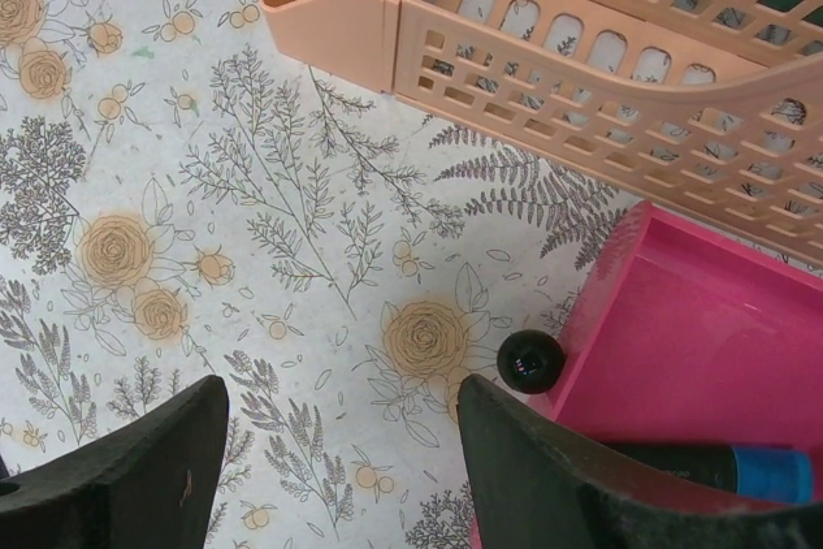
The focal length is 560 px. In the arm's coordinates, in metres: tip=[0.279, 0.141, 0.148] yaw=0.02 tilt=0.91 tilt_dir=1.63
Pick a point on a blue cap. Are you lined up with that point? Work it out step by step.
Blue cap: at (774, 468)
Where the gripper would land, going straight down: (361, 363)
Gap right in the picture ≈ 0.189 m
Gap up in the picture ≈ -0.048 m
Picture right, in the arm's axes = (cos(yaw), sin(yaw)) = (cos(0.02), sin(0.02)) = (1.000, 0.020)
Picture up, in the arm's axes = (-sin(yaw), cos(yaw)) = (-0.020, 1.000)
Move = gap right * picture right + gap up * picture up = 0.189 * (1.000, 0.020) + (-0.048) * (-0.020, 1.000) = (0.190, -0.044) m
Goal = tip + move = (0.279, 0.141) + (0.190, -0.044) = (0.469, 0.097) m
Length of the move = sqrt(0.190^2 + (-0.044)^2) = 0.195 m
Lined up (within 0.02 m)? 0.195 >= 0.02, so no
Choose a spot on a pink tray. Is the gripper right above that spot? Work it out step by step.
Pink tray: at (727, 351)
Where the gripper would land, going straight down: (361, 363)
Gap right in the picture ≈ 0.181 m
Gap up in the picture ≈ 0.005 m
Picture right, in the arm's axes = (cos(yaw), sin(yaw)) = (cos(0.02), sin(0.02)) = (1.000, 0.020)
Picture up, in the arm's axes = (-sin(yaw), cos(yaw)) = (-0.020, 1.000)
Move = gap right * picture right + gap up * picture up = 0.181 * (1.000, 0.020) + 0.005 * (-0.020, 1.000) = (0.181, 0.009) m
Goal = tip + move = (0.279, 0.141) + (0.181, 0.009) = (0.460, 0.150) m
Length of the move = sqrt(0.181^2 + 0.009^2) = 0.181 m
Lined up (within 0.02 m)? 0.181 >= 0.02, so no
